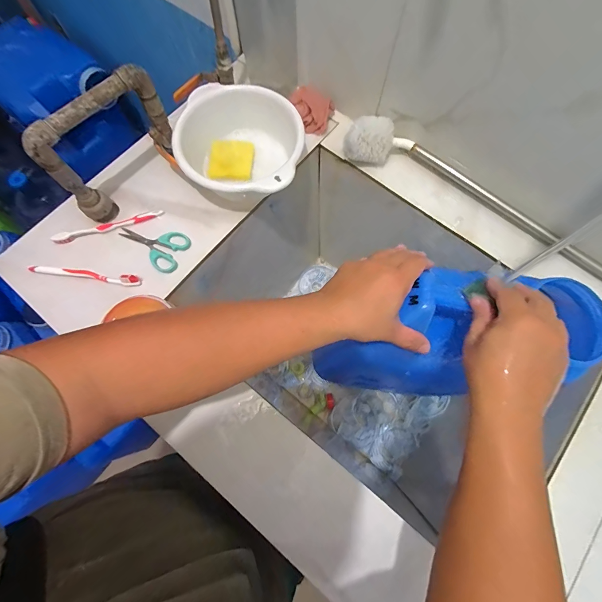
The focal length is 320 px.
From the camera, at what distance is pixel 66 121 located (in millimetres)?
401

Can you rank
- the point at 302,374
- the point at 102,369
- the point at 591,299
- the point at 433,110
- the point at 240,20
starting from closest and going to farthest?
the point at 102,369
the point at 591,299
the point at 433,110
the point at 240,20
the point at 302,374

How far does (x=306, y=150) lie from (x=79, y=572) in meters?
0.625

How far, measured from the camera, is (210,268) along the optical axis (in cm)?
55.5

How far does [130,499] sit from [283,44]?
73.2 centimetres

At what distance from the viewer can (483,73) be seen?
411mm

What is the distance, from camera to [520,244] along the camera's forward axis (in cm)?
51.5

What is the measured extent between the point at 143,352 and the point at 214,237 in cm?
31.4

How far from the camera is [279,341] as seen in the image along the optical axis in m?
0.298

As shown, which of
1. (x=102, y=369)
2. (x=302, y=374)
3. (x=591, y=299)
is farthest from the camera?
(x=302, y=374)

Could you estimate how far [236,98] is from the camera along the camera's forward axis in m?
0.527

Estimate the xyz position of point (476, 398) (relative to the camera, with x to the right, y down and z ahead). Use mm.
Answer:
(165, 91, 297)

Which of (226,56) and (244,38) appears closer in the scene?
(226,56)

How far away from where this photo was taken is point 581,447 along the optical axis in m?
0.433

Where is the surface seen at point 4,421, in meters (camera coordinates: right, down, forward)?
(-0.185, 0.075, 0.197)

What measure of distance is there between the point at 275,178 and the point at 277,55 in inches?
11.74

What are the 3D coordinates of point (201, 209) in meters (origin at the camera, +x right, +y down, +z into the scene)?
(-0.172, -0.159, 0.550)

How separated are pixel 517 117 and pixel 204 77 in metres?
0.494

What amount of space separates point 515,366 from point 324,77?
22.43 inches

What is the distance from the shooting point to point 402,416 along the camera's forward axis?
822 millimetres

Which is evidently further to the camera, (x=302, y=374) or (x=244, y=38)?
(x=302, y=374)

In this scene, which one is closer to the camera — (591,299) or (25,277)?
(591,299)

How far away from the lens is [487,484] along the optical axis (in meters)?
0.259
